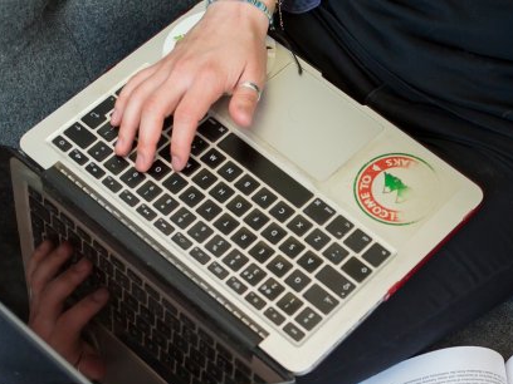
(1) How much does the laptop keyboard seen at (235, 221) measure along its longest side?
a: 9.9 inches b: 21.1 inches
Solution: a: 9.9 inches
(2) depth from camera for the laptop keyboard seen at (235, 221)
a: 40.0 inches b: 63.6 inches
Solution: a: 40.0 inches
